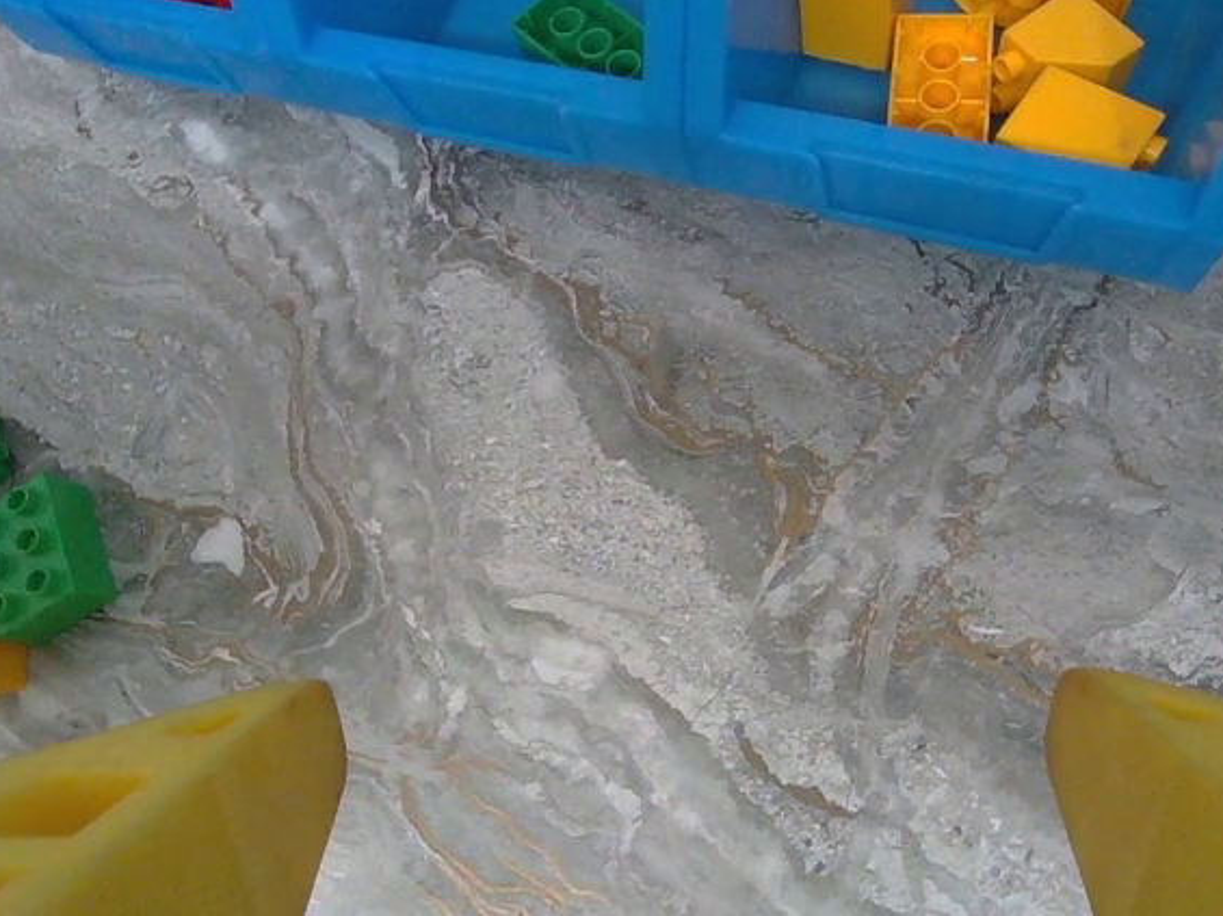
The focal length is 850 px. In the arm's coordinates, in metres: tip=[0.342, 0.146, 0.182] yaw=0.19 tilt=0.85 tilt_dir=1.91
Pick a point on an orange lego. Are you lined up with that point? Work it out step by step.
Orange lego: at (940, 66)
Where the gripper would land if it went straight down: (792, 735)
Error right in the image ~ 0.064 m
Error up in the image ~ 0.205 m
Image right, in the arm's axes = (cos(yaw), sin(yaw)) = (cos(0.19), sin(0.19)) = (0.982, 0.189)
Image up, in the arm's axes = (-sin(yaw), cos(yaw)) = (-0.189, 0.982)
Move = error right * image right + error up * image up = 0.064 * (0.982, 0.189) + 0.205 * (-0.189, 0.982) = (0.024, 0.213) m
Goal = tip + move = (0.342, 0.146) + (0.024, 0.213) = (0.366, 0.359) m
Distance to move = sqrt(0.024**2 + 0.213**2) = 0.214 m
Lined up (within 0.02 m)? 0.214 >= 0.02, so no
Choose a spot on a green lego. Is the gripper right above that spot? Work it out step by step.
Green lego: at (50, 570)
Where the gripper would land if it went straight down: (792, 735)
Error right in the image ~ -0.239 m
Error up in the image ~ 0.054 m
Image right, in the arm's axes = (cos(yaw), sin(yaw)) = (cos(0.19), sin(0.19)) = (0.982, 0.189)
Image up, in the arm's axes = (-sin(yaw), cos(yaw)) = (-0.189, 0.982)
Move = error right * image right + error up * image up = -0.239 * (0.982, 0.189) + 0.054 * (-0.189, 0.982) = (-0.245, 0.008) m
Goal = tip + move = (0.342, 0.146) + (-0.245, 0.008) = (0.097, 0.154) m
Distance to move = sqrt((-0.245)**2 + 0.008**2) = 0.245 m
Lined up (within 0.02 m)? 0.245 >= 0.02, so no
